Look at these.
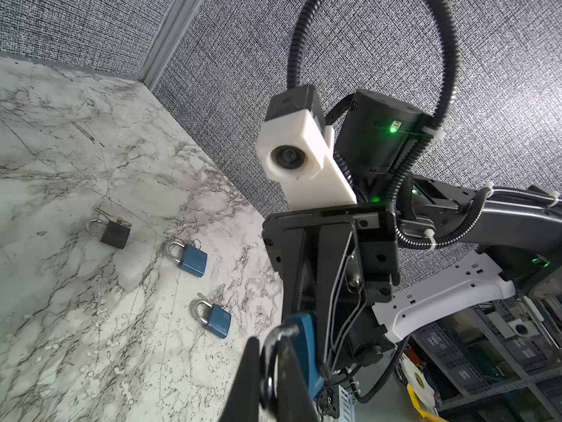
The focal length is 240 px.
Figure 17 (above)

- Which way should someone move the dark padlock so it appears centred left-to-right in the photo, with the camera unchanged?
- right
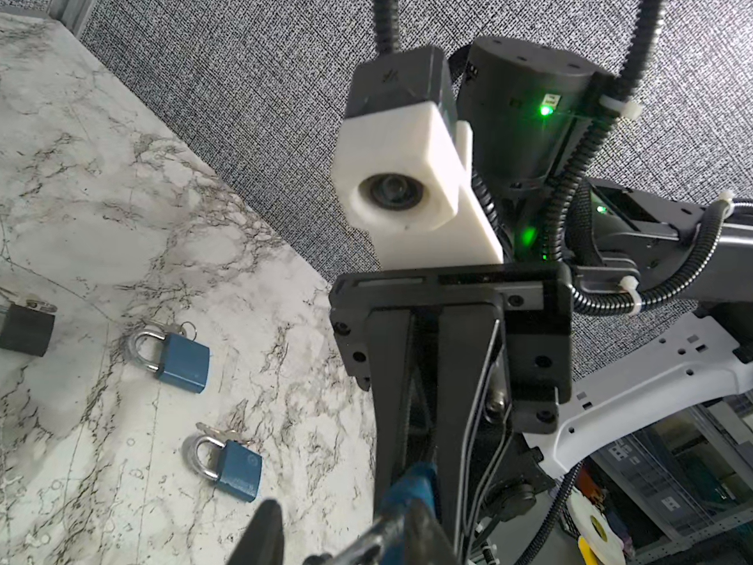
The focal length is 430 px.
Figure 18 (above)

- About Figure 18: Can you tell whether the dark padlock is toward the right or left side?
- left
